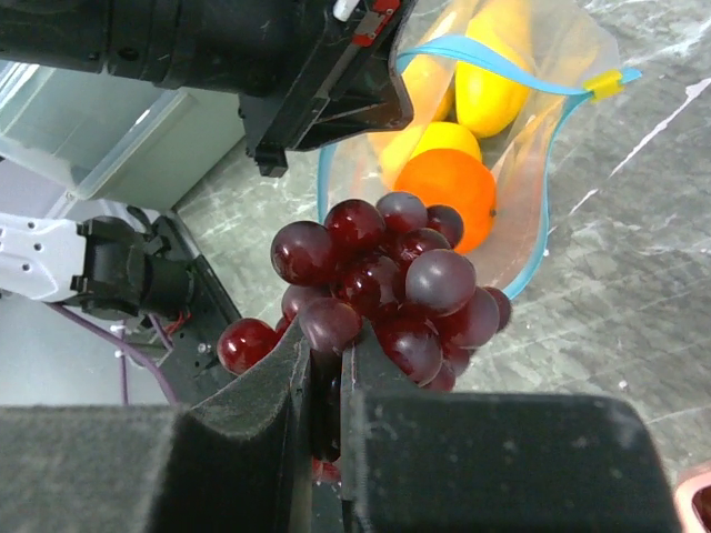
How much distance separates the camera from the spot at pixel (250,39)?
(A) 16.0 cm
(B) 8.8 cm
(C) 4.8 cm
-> (A) 16.0 cm
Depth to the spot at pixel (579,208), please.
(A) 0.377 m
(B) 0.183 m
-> (A) 0.377 m
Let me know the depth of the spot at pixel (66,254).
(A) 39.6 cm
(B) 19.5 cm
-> (A) 39.6 cm
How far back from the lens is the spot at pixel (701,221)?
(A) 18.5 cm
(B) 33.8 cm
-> (B) 33.8 cm
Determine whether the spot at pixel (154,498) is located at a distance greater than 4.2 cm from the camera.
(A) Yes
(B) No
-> (B) No
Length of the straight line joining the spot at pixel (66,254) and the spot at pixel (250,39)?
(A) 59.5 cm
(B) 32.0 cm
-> (B) 32.0 cm
